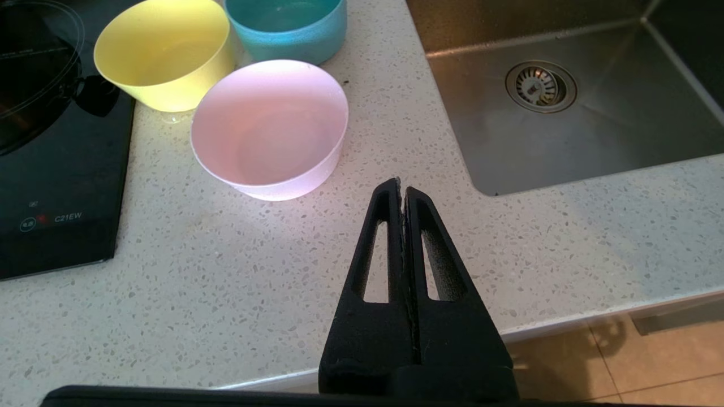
Query: Hey, which is nearer the camera, the spot at (x=279, y=348) or the pink bowl at pixel (x=269, y=127)?
Result: I'd say the spot at (x=279, y=348).
Query: I'm wondering how far the spot at (x=144, y=230) is from the pink bowl at pixel (x=269, y=127).
Result: They're about 13.0 centimeters apart.
Query: What's the camera depth reading for the spot at (x=144, y=230)?
Result: Maybe 29.3 centimeters.
Query: Using depth, how far is the spot at (x=285, y=104) from the spot at (x=279, y=348)?
Result: 19.6 centimeters
Query: Between the spot at (x=101, y=242) and the spot at (x=55, y=72), which is nearer the lens?
Result: the spot at (x=101, y=242)
Query: The spot at (x=481, y=241) is how far from the camera?
Result: 27.0 centimeters.
